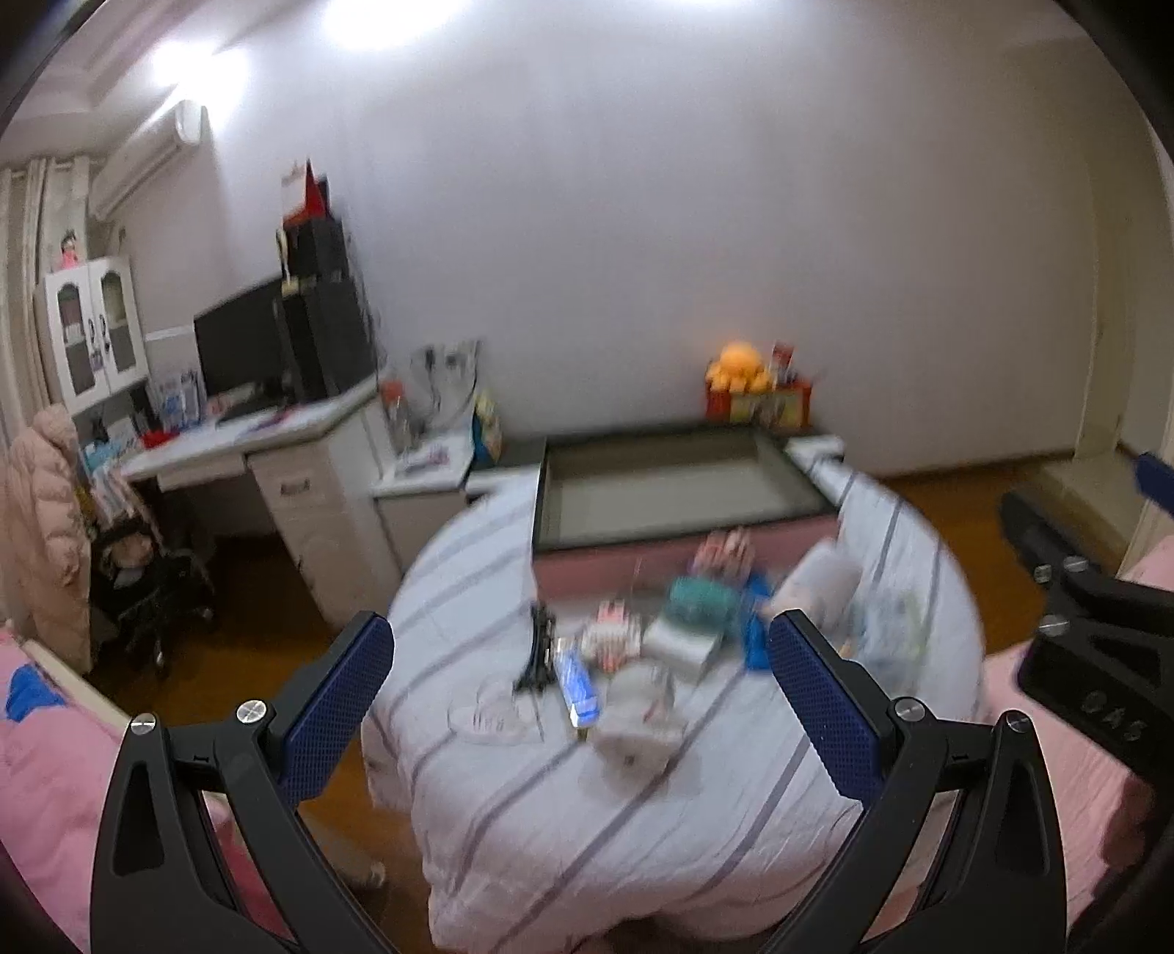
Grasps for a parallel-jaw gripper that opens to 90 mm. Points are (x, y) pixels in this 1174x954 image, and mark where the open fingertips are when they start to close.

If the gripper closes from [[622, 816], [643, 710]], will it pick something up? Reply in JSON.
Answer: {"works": false, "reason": "finger_hits_object"}

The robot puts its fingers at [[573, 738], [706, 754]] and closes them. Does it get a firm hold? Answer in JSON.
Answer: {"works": true}

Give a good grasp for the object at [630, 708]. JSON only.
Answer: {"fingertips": [[589, 713], [704, 733]]}

